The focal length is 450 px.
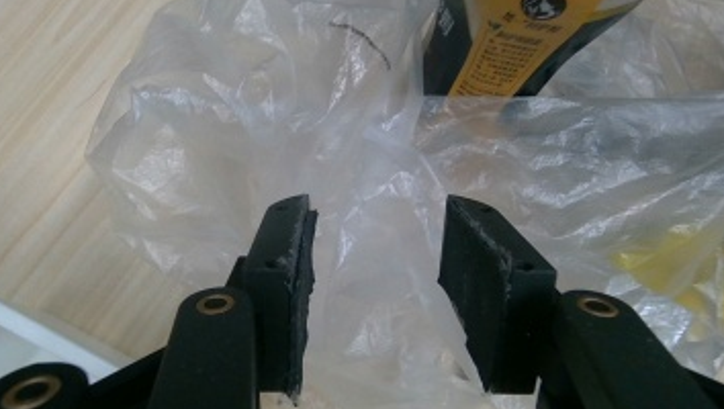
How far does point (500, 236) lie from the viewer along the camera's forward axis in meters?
0.086

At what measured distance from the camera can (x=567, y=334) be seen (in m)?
0.067

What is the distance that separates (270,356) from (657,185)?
165mm

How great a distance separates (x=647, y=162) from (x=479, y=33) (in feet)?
0.289

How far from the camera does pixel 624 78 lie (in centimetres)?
22.7

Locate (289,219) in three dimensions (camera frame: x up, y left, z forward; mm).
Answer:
(-3, 15, 91)

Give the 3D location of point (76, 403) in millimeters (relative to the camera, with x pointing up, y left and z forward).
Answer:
(-24, 35, 52)

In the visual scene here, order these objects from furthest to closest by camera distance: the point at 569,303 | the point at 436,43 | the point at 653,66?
the point at 653,66 > the point at 436,43 > the point at 569,303

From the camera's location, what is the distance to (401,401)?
0.602 ft

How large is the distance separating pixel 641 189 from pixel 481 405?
108 millimetres

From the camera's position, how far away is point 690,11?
0.277m

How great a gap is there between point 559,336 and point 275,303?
0.045 meters

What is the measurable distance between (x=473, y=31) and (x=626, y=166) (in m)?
0.084

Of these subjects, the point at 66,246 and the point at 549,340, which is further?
the point at 66,246

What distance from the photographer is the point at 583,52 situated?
0.749 feet

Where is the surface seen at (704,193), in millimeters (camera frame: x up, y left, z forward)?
(4, -129, 173)

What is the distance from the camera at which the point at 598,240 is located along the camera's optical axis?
0.576ft

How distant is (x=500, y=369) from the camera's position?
7.9 cm

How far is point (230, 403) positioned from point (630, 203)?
0.566ft

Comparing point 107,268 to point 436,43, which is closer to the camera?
point 436,43

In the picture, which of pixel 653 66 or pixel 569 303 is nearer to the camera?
pixel 569 303

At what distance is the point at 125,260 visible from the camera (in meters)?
0.196

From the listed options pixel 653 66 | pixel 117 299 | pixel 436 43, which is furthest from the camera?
pixel 653 66
